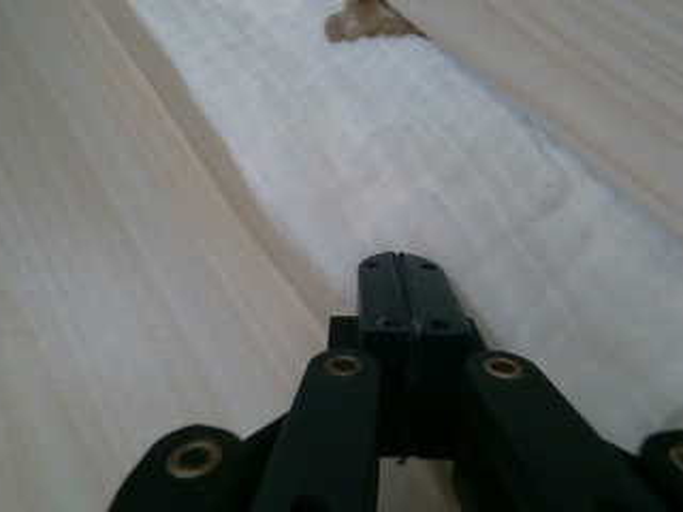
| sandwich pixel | not found |
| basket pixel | not visible |
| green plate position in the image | no green plate visible |
